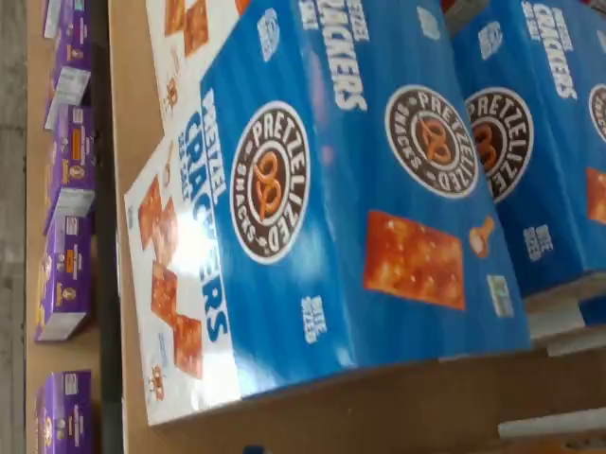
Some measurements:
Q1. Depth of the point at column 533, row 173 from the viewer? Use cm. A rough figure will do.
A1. around 24 cm

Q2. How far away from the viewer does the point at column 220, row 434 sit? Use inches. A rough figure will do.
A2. around 13 in

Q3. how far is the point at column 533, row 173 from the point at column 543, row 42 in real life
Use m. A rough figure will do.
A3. around 0.06 m

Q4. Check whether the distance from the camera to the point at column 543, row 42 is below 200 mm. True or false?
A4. false

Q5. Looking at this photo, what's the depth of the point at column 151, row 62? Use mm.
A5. around 410 mm

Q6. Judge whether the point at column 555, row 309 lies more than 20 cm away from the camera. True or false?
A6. true

